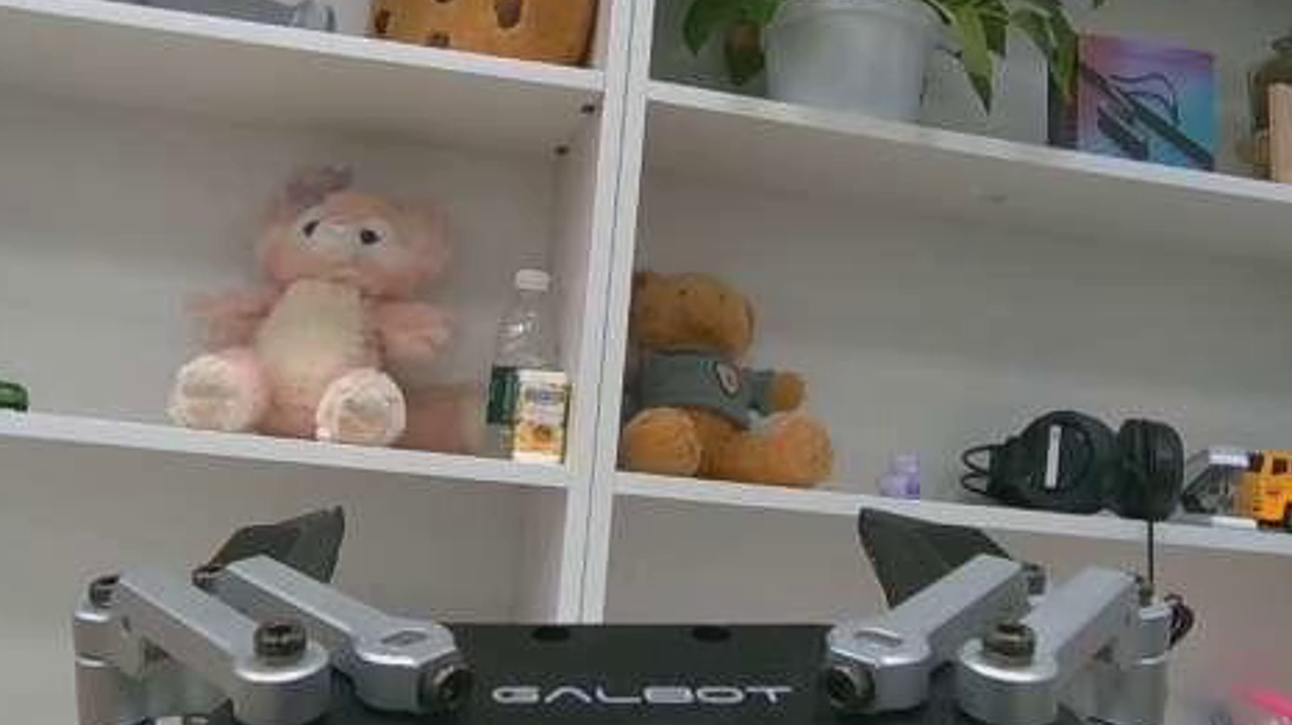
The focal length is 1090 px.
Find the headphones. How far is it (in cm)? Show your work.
Pixel: (1068, 465)
Endpoints: (1067, 512), (1078, 412)
Size in pixels = sqrt((1078 - 1067)**2 + (512 - 412)**2) = 101 px
Actual size ~ 9.4 cm
Distance = focal length * actual size / size in pixels = 1090 * 9.4 / 101 = 101.4 cm
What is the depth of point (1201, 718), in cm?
120.9
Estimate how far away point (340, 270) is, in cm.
101.3
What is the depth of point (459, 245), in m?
1.153
